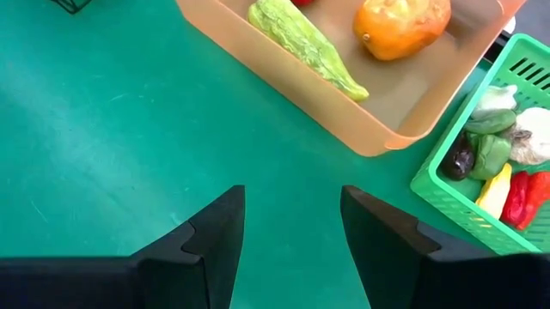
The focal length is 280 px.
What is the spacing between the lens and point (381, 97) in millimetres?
255

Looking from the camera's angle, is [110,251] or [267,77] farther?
[267,77]

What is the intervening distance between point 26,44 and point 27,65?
2.5 cm

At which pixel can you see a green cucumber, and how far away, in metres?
(306, 43), 0.216 metres

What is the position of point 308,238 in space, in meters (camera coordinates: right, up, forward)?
(0.027, -0.065, 0.214)

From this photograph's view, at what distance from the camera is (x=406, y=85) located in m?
0.260

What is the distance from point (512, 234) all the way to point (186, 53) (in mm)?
283

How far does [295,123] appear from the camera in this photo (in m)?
0.245

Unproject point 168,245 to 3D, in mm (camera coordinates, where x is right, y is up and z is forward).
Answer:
(-23, -21, 62)

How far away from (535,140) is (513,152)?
0.053 feet

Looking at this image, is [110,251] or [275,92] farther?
[275,92]

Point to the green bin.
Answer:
[447, 185]

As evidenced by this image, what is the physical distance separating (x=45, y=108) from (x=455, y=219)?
1.140 ft

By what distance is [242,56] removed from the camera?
24.4 centimetres

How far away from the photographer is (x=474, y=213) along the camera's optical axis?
17.1 cm

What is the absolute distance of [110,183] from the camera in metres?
0.220

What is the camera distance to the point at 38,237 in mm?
205

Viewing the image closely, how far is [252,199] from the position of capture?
221mm

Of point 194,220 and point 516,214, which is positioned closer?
point 194,220
